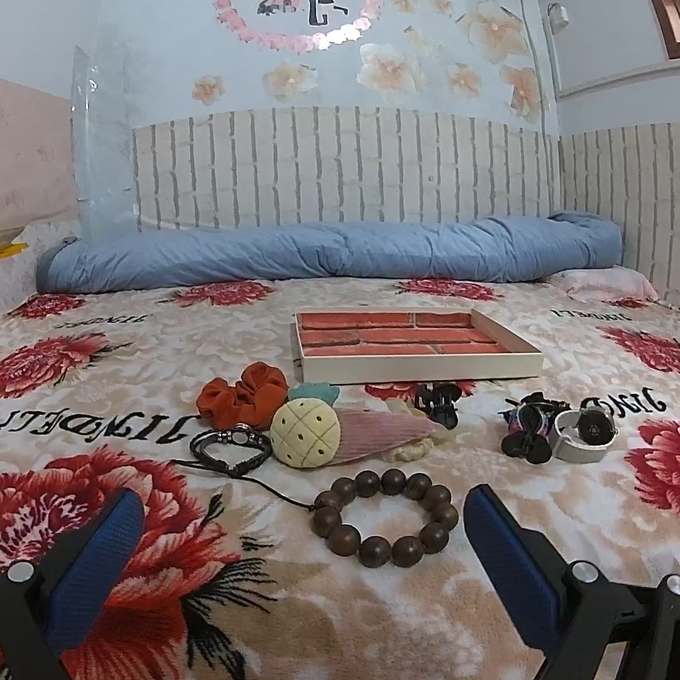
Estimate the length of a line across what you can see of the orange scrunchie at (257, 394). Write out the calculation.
Physical size ≈ 8.3 cm
Opposite edges: (208, 416), (287, 384)
Apparent size = √((287 − 208)² + (416 − 384)²) = 85 px
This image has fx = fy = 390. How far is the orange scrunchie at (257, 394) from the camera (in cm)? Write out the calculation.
Distance = focal length × physical size ÷ apparent size = 390 × 8.3 ÷ 85 = 38.1 cm
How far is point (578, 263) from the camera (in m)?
0.95
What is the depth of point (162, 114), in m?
1.19
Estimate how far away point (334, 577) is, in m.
0.20
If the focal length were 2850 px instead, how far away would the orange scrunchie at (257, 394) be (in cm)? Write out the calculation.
Distance = focal length × physical size ÷ apparent size = 2850 × 8.3 ÷ 85 = 278.3 cm
